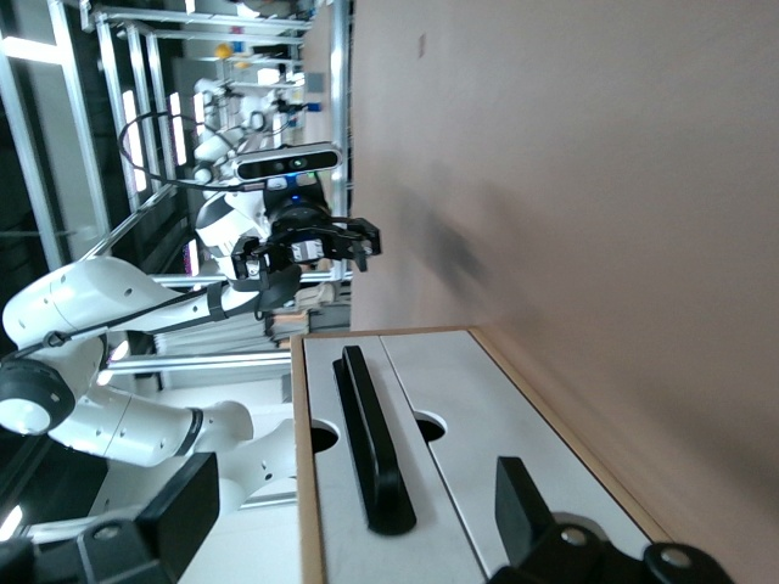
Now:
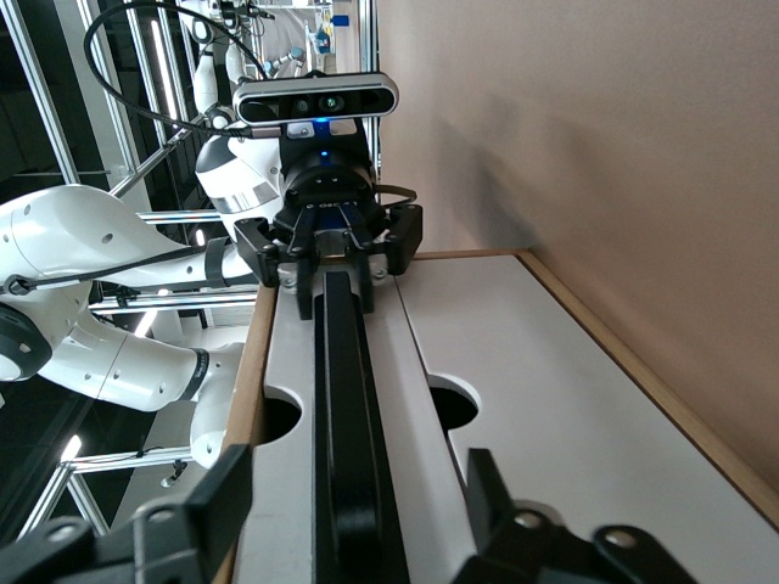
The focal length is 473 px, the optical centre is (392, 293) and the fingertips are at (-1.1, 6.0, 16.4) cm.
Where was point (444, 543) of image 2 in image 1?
[431, 498]
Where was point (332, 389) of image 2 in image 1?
[365, 410]
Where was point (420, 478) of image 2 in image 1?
[414, 468]
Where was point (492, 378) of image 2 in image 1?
[454, 412]
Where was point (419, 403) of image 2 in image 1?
[410, 428]
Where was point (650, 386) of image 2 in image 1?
[558, 426]
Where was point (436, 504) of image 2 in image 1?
[424, 480]
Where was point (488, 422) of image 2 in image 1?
[452, 438]
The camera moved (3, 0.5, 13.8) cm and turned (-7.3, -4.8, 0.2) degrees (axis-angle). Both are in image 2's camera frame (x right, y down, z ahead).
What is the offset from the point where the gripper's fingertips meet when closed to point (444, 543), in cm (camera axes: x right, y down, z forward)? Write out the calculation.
In image 1: (431, 498)
Lens distortion: small
Without the rotation = (431, 498) rotated by (7.3, 4.8, -0.2) degrees = (469, 431)
Shift in y = 431 - 543 = -112 px
Pixels from centre = 431 - 293 = 138 px
Depth = (focal length · move down - pixels from centre · move ahead) / shift = (473 · 0.5 - 138 · 13.8) / (-112) = (236.5 - 1904.4) / (-112) = -1667.9 / (-112) = 14.9 cm
Right of the camera = (x - centre x) · depth / focal length = (444 - 392) · 14.9 / 473 = 1.6 cm
Down from the camera = (y - centre y) · depth / focal length = (543 - 293) · 14.9 / 473 = 7.9 cm
From the fingertips = (right, down, depth) - fingertips = (1.6, 7.9, 14.9) - (-1.1, 6.0, 16.4) = (2.7, 1.9, -1.5) cm
If I closed now, would that point be between the fingertips? maybe
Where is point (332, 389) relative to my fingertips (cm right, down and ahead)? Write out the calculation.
In image 1: (365, 410)
Lens distortion: small
Without the rotation = (365, 410) rotated by (7.3, 4.8, -0.2) degrees = (405, 348)
Shift in x = 405 - 332 = 73 px
Pixels from centre = 405 - 392 = 13 px
Depth = (focal length · move right - pixels from centre · move ahead) / shift = (473 · 3 - 13 · 13.8) / 73 = (1419 - 179.4) / 73 = 1239.6 / 73 = 17.0 cm
Right of the camera = (x - centre x) · depth / focal length = (332 - 392) · 17.0 / 473 = -2.2 cm
Down from the camera = (y - centre y) · depth / focal length = (389 - 293) · 17.0 / 473 = 3.5 cm
From the fingertips = (right, down, depth) - fingertips = (-2.2, 3.5, 17.0) - (-1.1, 6.0, 16.4) = (-1.1, -2.5, 0.6) cm
If I closed now, would that point be between the fingertips? no
